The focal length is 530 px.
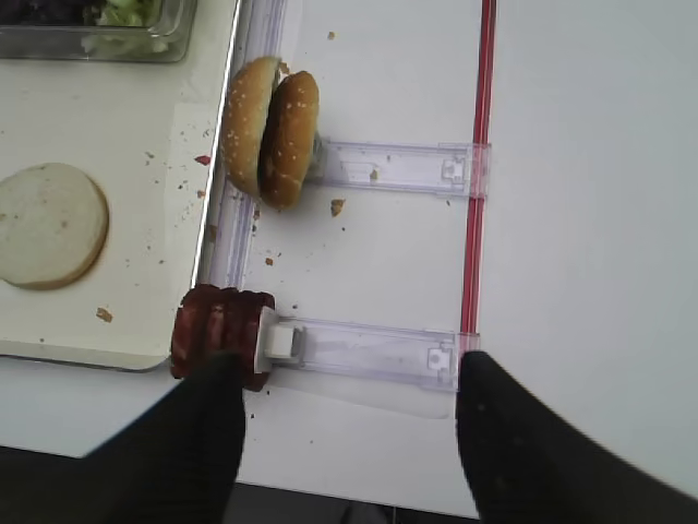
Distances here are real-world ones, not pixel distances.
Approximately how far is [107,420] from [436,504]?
33.5 cm

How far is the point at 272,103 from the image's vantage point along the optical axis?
1.048 ft

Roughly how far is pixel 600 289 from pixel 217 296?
246 millimetres

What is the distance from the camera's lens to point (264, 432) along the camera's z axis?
0.297ft

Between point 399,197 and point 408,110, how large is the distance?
0.218 feet

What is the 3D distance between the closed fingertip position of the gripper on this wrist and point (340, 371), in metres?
0.24

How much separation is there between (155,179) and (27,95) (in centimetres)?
13.4

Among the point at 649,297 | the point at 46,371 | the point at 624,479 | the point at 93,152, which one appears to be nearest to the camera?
the point at 624,479

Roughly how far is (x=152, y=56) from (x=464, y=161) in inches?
9.88

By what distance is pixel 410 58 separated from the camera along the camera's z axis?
40.1cm

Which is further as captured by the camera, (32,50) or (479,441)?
(32,50)

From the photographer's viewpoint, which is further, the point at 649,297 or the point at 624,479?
the point at 649,297

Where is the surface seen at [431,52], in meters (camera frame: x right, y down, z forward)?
(0.059, -0.144, 0.400)

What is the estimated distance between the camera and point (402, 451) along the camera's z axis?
1.122 feet

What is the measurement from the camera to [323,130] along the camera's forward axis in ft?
1.30

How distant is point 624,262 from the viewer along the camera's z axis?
352 mm

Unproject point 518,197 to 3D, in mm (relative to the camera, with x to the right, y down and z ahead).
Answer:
(115, -34, 369)

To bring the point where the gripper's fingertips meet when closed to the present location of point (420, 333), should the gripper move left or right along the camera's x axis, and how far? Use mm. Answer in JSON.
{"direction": "right", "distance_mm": 46}

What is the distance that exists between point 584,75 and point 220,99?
265mm

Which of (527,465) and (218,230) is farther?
(218,230)

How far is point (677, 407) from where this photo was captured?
0.33m

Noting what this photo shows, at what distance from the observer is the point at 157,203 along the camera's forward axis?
1.296 feet

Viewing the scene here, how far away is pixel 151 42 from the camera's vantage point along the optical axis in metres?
0.40

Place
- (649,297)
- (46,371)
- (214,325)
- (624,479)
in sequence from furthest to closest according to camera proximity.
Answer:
(46,371), (649,297), (214,325), (624,479)

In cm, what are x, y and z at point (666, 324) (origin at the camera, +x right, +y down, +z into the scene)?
(20.0, 5.0, 34.2)

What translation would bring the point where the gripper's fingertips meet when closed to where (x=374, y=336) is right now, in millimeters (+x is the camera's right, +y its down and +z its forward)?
(16, 29, 240)

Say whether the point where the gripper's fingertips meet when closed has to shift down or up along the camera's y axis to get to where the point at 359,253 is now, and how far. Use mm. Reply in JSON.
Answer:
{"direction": "up", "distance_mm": 27}
